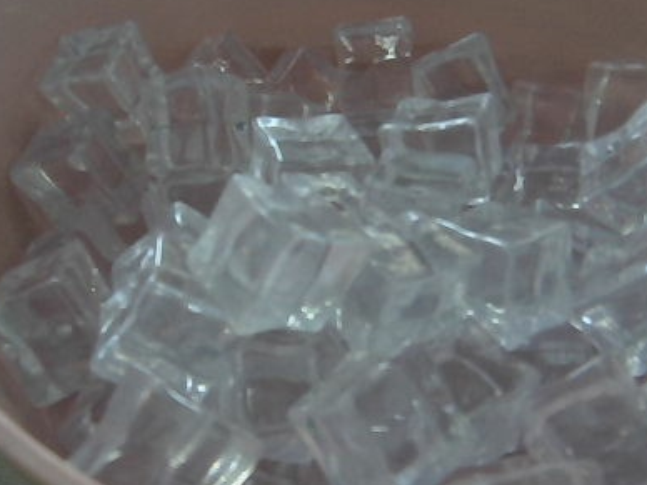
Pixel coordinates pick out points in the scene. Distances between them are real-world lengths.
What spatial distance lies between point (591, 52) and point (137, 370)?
0.516 feet

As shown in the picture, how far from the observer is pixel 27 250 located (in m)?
0.19

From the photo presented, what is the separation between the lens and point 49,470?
9.5 cm

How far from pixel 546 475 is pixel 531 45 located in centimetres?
13.9

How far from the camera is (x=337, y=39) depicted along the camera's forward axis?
238 mm

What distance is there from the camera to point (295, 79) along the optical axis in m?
0.23

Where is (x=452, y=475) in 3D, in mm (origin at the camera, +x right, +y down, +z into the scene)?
(24, 43, 145)

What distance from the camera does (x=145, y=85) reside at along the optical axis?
210 millimetres

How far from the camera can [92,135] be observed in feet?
0.65

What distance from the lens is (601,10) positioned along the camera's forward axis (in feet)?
0.72

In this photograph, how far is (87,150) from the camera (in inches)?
7.70

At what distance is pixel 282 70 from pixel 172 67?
34mm

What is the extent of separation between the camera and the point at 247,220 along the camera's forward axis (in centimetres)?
15.9

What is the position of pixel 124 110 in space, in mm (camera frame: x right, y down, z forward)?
(-53, -35, 204)

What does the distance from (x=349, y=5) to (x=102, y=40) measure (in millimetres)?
77

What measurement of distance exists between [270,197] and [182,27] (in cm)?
8.3

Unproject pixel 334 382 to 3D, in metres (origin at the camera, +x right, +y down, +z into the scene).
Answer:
(0.002, 0.027, 0.148)
